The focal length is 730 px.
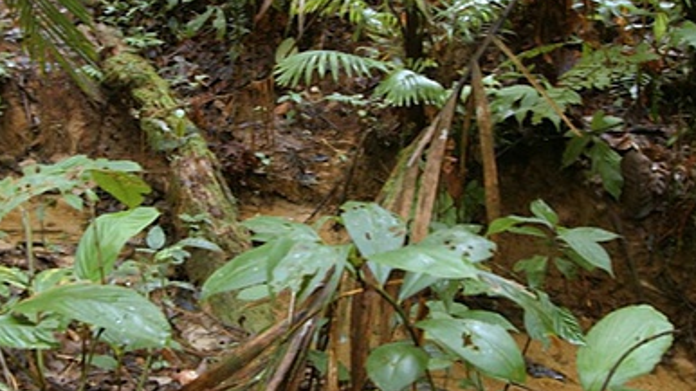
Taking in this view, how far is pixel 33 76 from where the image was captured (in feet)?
12.0

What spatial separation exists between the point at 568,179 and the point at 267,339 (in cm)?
231

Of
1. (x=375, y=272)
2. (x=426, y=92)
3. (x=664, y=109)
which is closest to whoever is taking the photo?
(x=375, y=272)

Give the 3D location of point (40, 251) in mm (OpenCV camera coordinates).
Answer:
(-1149, 210, 2653)

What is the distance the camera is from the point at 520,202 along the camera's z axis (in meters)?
3.38

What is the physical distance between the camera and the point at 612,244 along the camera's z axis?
3.25 meters

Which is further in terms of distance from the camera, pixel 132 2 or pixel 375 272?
pixel 132 2

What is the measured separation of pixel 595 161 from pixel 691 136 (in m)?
0.36

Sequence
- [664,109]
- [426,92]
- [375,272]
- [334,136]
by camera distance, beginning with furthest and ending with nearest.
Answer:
1. [334,136]
2. [664,109]
3. [426,92]
4. [375,272]

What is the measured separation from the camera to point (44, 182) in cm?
161

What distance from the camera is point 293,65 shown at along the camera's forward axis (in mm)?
2913

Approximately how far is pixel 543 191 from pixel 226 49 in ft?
6.43

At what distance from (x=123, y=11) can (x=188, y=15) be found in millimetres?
390

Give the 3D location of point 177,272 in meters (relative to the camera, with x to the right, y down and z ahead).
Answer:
(-0.69, 0.31, 2.91)

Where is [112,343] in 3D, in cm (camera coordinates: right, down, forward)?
(-49, 31, 150)

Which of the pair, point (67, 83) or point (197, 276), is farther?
point (67, 83)

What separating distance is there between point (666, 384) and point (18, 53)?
3.40m

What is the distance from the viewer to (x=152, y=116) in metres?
3.36

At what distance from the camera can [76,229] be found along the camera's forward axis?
3.10 m

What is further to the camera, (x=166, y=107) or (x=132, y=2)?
(x=132, y=2)

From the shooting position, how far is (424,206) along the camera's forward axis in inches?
57.5

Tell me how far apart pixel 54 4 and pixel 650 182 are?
251 centimetres

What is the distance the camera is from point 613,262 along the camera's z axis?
3234 millimetres
